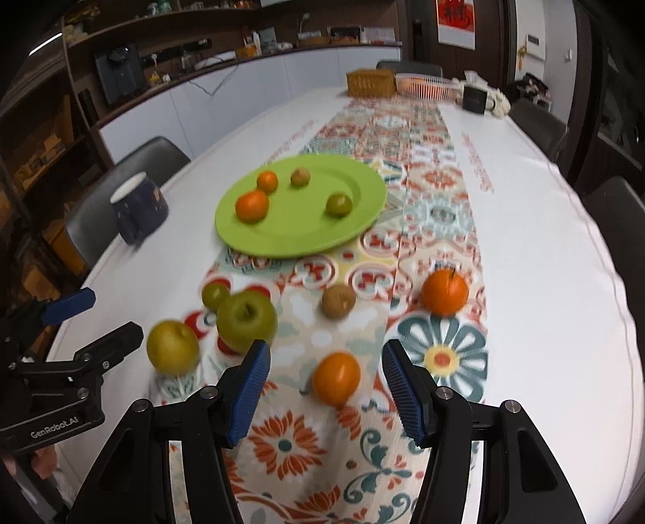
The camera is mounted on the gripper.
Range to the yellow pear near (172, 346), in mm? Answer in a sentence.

Looking through the camera, the yellow pear near (172, 346) is about 162 mm away.

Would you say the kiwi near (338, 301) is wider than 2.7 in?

no

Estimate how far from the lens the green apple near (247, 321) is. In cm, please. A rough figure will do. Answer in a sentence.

The range from the camera to the green apple near (247, 321) is 17 cm.

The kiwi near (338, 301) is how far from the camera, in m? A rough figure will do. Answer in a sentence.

In camera coordinates, the kiwi near (338, 301) has a depth of 0.19 m.

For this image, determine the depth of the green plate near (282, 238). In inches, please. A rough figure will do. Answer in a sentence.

In this image, the depth of the green plate near (282, 238) is roughly 10 in.

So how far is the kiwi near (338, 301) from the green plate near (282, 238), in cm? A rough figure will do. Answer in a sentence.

The vector from the kiwi near (338, 301) to the green plate near (282, 238) has a length of 11 cm.

